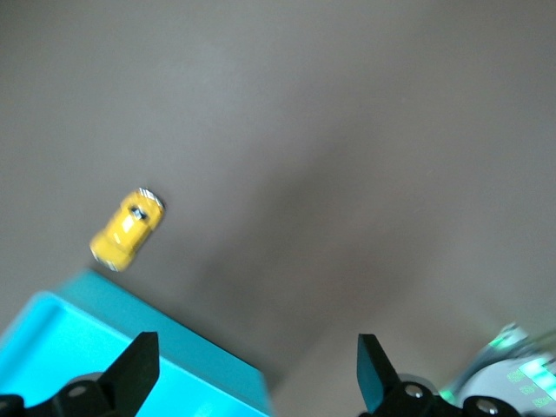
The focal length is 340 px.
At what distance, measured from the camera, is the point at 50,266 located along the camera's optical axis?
38.5cm

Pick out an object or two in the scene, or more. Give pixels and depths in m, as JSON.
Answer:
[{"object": "car", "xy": [128, 229], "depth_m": 0.357}]

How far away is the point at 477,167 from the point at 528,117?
0.085 meters

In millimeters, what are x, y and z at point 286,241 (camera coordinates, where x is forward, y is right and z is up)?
(409, 7, -36)

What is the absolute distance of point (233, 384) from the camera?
36.8 centimetres

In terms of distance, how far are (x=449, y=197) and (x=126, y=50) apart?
40.6cm

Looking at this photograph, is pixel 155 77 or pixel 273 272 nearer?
pixel 155 77

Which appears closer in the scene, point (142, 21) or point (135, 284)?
point (142, 21)

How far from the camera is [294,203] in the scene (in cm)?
39.9

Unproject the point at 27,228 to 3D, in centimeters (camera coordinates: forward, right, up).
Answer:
(37.0, -28.1, -1.8)

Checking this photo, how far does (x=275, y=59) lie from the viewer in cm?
35.7

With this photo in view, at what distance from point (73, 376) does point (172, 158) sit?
0.981ft

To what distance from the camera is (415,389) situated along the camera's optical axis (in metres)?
0.104

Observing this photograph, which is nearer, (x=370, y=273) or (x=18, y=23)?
(x=18, y=23)

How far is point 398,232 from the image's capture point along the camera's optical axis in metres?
0.425

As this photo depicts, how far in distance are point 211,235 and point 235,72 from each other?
18.3 cm

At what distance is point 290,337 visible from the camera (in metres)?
0.440

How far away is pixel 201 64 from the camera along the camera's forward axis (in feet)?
1.148
